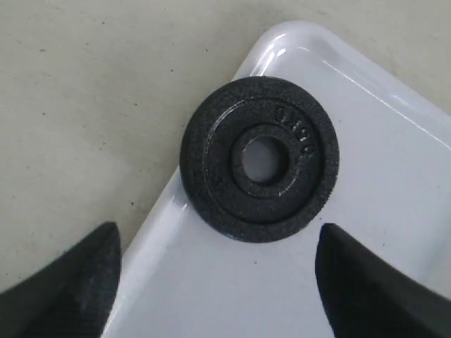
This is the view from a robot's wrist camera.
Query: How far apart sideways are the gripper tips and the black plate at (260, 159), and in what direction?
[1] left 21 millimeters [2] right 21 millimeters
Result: 2
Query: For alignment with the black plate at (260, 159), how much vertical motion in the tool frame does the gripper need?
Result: up 3 millimeters
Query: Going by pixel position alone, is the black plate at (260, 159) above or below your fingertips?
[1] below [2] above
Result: 2
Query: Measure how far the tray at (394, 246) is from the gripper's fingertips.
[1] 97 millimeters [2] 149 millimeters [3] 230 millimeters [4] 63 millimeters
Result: 2
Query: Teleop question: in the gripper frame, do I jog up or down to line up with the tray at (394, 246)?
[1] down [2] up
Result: 1
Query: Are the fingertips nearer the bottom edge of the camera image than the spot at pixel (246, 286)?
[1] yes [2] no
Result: 2
